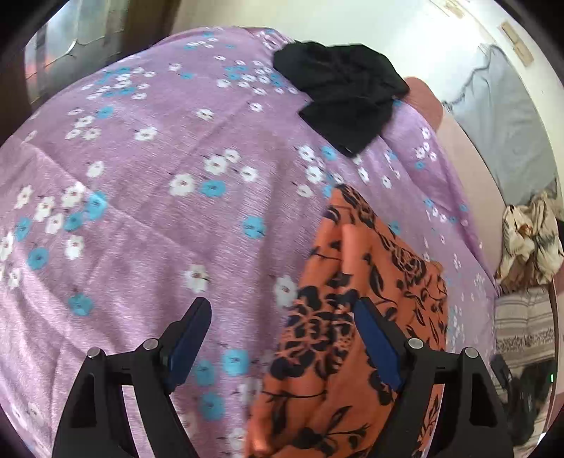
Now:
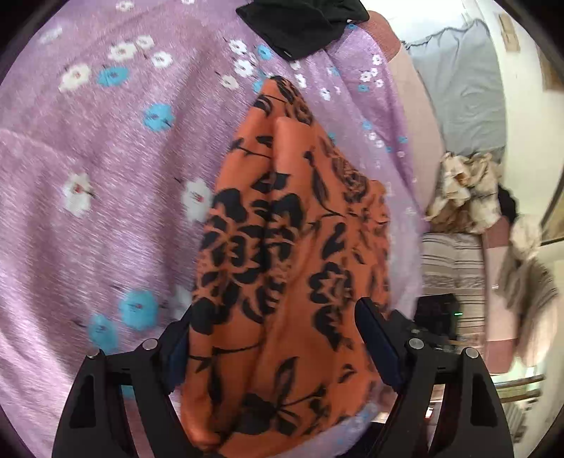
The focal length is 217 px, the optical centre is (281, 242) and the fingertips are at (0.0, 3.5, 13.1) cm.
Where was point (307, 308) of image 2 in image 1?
[363, 370]
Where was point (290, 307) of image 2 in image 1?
[350, 369]
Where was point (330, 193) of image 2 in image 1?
[384, 284]
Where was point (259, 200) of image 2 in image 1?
[331, 294]
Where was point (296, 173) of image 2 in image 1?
[356, 272]
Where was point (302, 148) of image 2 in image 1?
[362, 251]
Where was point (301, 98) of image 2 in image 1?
[363, 199]
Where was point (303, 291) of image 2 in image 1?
[362, 358]
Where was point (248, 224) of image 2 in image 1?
[322, 311]
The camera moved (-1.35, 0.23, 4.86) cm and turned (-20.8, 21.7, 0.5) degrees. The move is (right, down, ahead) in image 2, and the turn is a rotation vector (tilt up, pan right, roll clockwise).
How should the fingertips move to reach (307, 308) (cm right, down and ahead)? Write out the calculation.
Match in image 1: (363, 370)
Lens distortion: too large to triangulate
Depth ≈ 11.6 cm
Right of the camera ≈ 1.4 cm
Down from the camera ≈ 3.7 cm
Offset = (right, down, depth) - fingertips = (1.4, 3.7, 11.6) - (0.0, 3.5, 13.1) = (1.4, 0.2, -1.5) cm
Between the fingers? yes
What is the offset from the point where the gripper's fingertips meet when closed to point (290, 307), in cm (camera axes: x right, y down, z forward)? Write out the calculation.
Match in image 1: (350, 369)
Lens distortion: too large to triangulate
Depth ≈ 11.2 cm
Right of the camera = (x - centre x) · depth / focal length = (290 - 281) · 11.2 / 217 = 0.5 cm
Down from the camera = (y - centre y) · depth / focal length = (307 - 242) · 11.2 / 217 = 3.4 cm
Offset = (right, down, depth) - fingertips = (0.5, 3.4, 11.2) - (0.0, 3.5, 13.1) = (0.5, -0.1, -1.9) cm
Between the fingers? yes
